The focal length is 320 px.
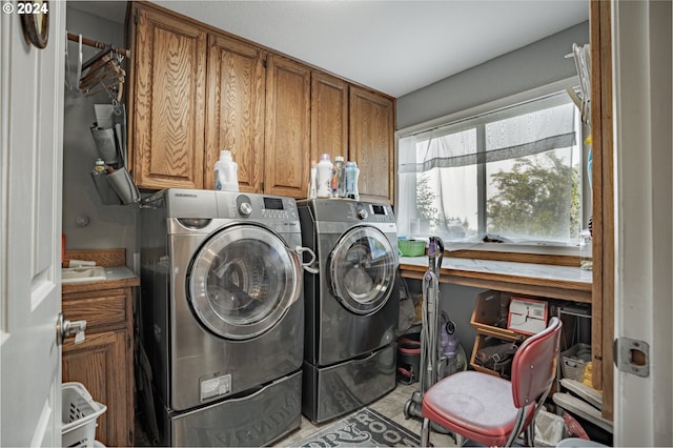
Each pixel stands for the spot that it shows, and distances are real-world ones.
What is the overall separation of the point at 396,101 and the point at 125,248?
2.61 meters

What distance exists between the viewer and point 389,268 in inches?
88.0

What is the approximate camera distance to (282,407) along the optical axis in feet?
5.73

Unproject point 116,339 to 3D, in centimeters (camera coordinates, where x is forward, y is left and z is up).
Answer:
(146, 100, -52)

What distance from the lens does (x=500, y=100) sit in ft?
7.81

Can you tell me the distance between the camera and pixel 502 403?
1250 mm

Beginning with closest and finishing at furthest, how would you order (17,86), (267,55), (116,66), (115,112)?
(17,86)
(116,66)
(115,112)
(267,55)

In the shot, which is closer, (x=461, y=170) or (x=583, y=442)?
(x=583, y=442)

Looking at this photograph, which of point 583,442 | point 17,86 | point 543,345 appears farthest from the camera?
point 543,345

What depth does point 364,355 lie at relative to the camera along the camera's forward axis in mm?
2117

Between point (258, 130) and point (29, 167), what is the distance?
1.89 metres

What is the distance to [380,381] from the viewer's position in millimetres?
2184

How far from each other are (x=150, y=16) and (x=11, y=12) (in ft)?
6.15

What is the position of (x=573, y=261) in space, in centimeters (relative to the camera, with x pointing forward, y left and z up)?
(205, -151, -24)

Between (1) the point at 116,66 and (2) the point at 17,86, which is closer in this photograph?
(2) the point at 17,86

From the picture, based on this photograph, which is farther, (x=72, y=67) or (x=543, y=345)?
(x=72, y=67)

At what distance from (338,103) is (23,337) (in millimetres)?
2602

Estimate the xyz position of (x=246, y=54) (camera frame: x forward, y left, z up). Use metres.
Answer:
(2.19, 0.61, 1.16)

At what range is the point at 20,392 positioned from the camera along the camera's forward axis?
0.37 metres

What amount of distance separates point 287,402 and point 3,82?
6.00 ft

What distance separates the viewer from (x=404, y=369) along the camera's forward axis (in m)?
2.40

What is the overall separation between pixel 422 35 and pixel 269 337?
2086mm

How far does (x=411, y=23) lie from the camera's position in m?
1.98
